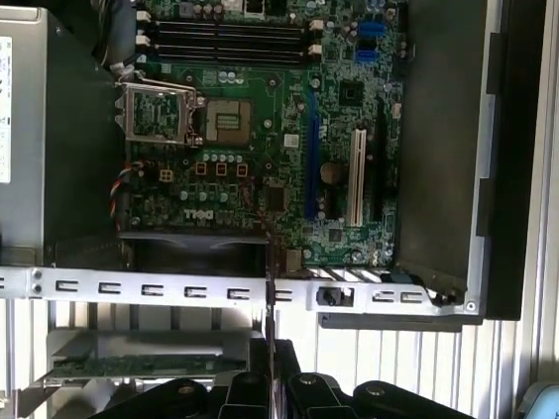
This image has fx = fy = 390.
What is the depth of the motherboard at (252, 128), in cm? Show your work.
Real span ≈ 24.5 cm
Opposite edges: (122, 120), (399, 138)
Apparent span = √((399 - 122)² + (138 - 120)²) = 278 px
Distance = focal length · real span / apparent span = 390 · 24.5 / 278 = 34.4 cm
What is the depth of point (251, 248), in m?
0.221
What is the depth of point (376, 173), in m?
0.356
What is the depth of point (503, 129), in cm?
20.4
